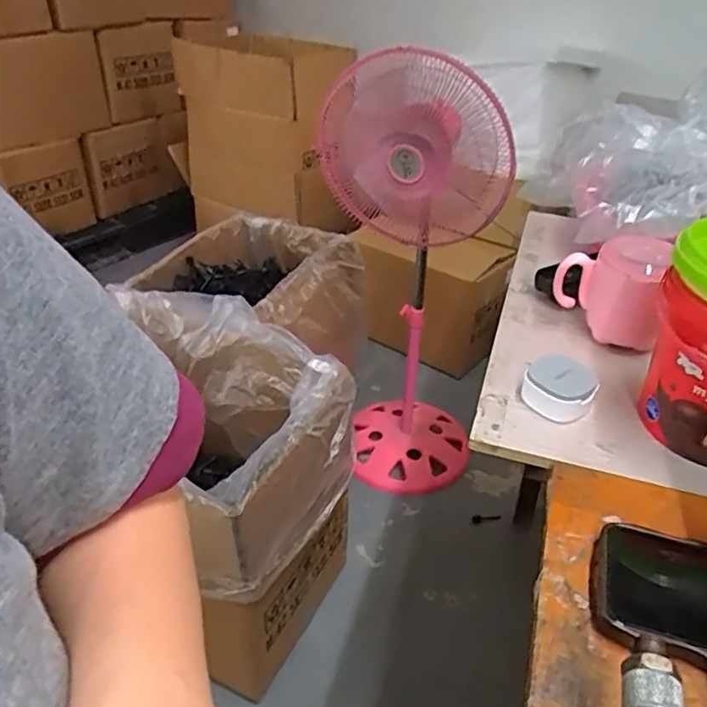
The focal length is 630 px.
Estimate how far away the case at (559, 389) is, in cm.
51.7
